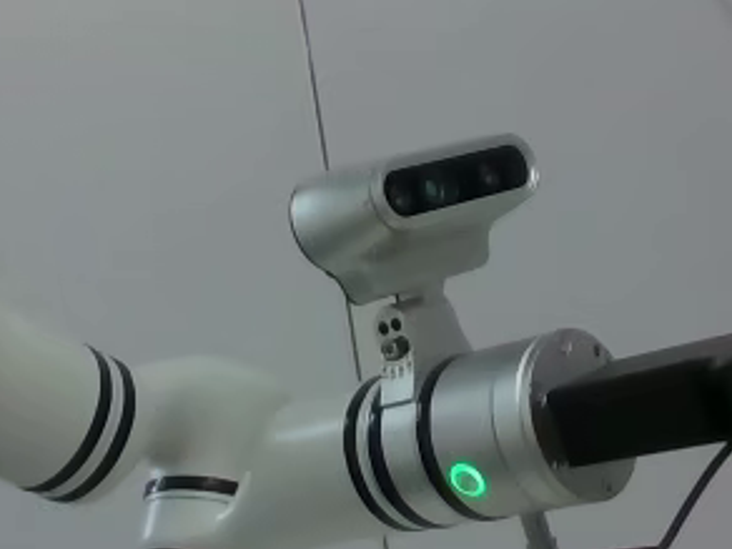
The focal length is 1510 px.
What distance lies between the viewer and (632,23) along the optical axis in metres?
0.878

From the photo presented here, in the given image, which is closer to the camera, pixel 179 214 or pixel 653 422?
pixel 653 422

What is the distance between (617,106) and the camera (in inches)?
34.48

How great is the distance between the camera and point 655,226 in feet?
2.879

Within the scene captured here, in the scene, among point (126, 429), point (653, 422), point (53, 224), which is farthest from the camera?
point (53, 224)

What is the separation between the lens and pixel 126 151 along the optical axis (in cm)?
83.8

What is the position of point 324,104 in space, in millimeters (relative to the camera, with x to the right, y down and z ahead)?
(-23, -96, 853)

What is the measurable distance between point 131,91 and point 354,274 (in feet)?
1.129

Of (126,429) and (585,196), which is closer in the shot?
(126,429)

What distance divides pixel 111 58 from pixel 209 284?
0.136 metres

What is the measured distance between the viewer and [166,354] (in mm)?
839

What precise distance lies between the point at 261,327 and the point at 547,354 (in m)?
0.375

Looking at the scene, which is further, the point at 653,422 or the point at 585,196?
the point at 585,196

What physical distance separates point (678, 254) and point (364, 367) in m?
0.192

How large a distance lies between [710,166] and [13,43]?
400mm

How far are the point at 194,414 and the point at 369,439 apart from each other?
75 millimetres

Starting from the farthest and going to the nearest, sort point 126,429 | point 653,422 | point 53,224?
1. point 53,224
2. point 126,429
3. point 653,422

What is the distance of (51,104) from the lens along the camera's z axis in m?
0.833

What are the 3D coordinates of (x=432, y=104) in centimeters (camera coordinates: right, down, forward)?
(3.7, -9.6, 86.1)

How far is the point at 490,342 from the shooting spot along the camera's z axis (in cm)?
86.5

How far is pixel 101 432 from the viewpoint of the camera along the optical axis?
0.534 m

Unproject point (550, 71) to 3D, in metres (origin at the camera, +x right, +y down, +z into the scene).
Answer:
(0.104, -0.115, 0.870)

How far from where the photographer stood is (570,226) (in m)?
0.871
